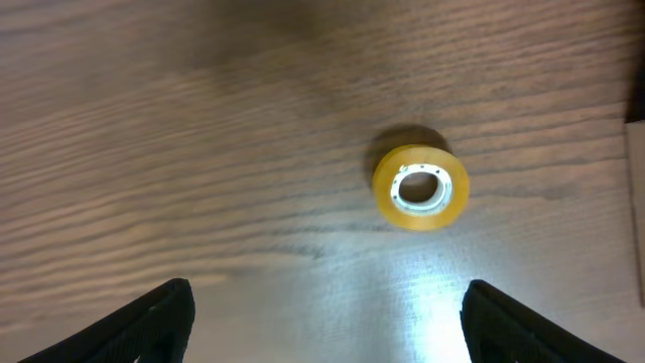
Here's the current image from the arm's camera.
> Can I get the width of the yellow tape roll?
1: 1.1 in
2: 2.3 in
2
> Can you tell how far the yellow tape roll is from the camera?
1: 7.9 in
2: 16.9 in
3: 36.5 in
1
